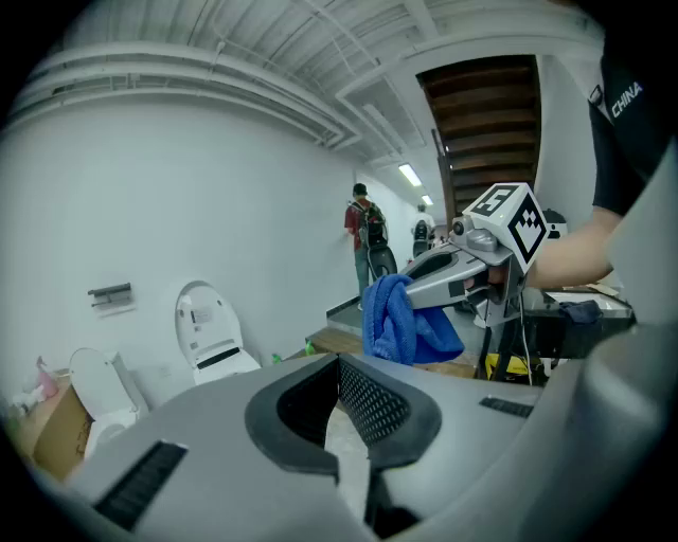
Prompt: Depth-wise, the toilet @ (211, 328) or the cloth @ (403, 324): which comes first? Tell me briefly.
Response: The cloth is closest.

Prompt: distance from camera to the spot at pixel (378, 350)? Tell me briefly.
Response: It's roughly 0.13 m from the lens.

Prompt: How far does the camera sit from the spot at pixel (473, 191)? Tell me briefly.
Response: The spot at pixel (473, 191) sits about 1.83 m away.

Prompt: I'm trying to figure out if the spot at pixel (462, 328) or the spot at pixel (430, 151) is closer to the camera. Which? Tell me briefly.
Response: The spot at pixel (462, 328) is nearer the lens.

Prompt: distance camera the spot at pixel (352, 181)
Tell me briefly.
Response: Its depth is about 2.35 m.

Prompt: Is the spot at pixel (342, 159) nearer than 3 m to the camera or not?
Response: Yep

